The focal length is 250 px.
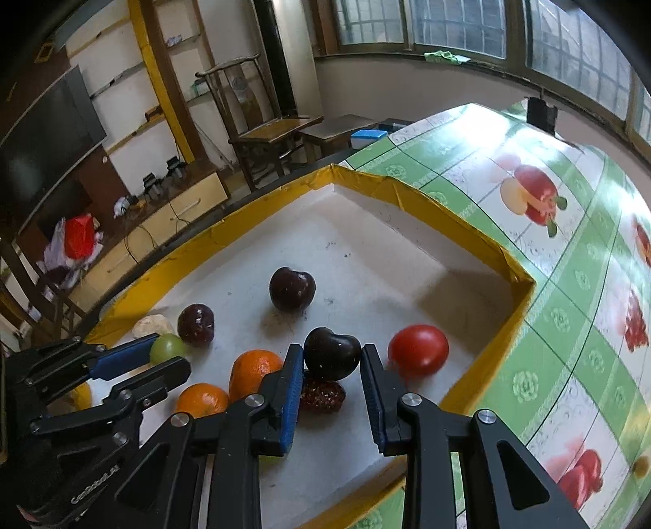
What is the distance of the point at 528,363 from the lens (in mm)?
122

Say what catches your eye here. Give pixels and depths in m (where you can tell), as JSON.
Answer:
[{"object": "red tomato", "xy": [418, 350], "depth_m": 0.116}, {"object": "dark red wrinkled fruit", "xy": [322, 395], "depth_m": 0.119}, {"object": "dark heart-shaped fruit", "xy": [332, 353], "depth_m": 0.112}, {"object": "green fruit-print tablecloth", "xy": [570, 244]}]

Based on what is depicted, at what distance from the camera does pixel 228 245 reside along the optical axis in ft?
0.621

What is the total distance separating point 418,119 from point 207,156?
4.868ft

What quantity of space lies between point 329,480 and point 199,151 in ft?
6.620

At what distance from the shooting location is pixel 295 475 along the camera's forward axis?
0.109m

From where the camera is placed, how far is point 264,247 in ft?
0.657

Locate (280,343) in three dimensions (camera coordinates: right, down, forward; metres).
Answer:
(-0.030, 0.034, 0.155)

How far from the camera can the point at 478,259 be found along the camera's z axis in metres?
0.135

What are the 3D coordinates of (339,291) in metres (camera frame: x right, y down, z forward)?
(0.008, 0.002, 0.170)

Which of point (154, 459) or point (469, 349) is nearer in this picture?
point (154, 459)

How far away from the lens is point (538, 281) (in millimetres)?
153

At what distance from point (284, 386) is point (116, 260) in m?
1.775

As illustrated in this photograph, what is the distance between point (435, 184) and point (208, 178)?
154.2 centimetres

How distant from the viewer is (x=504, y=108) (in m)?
0.718

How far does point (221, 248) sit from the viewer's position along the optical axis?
18.6cm

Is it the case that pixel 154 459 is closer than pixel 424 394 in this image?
Yes

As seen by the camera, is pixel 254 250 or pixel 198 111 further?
pixel 198 111
